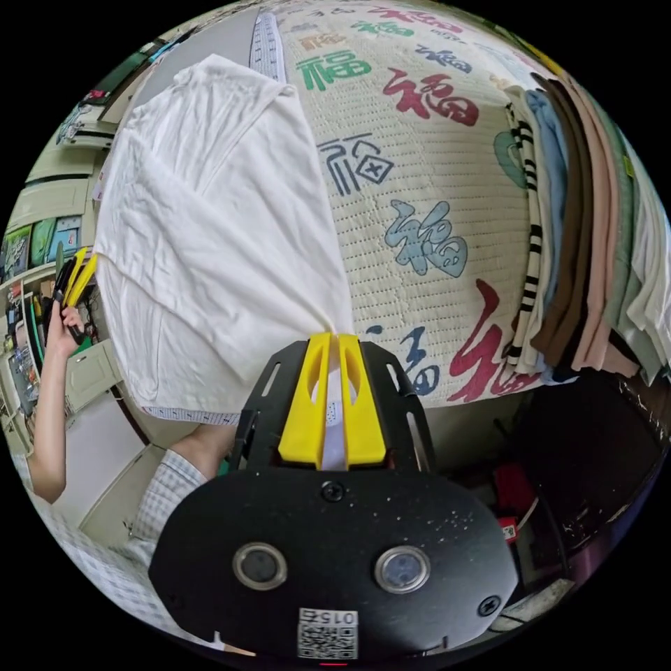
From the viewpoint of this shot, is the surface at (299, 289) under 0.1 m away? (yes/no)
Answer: No
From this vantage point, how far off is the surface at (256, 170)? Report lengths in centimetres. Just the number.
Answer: 15.4
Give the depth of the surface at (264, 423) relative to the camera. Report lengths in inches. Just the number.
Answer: 2.7
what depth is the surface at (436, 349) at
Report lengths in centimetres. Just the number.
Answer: 20.9
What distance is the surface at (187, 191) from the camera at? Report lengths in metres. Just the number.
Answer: 0.153
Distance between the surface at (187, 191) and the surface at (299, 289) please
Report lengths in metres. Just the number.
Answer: 0.193
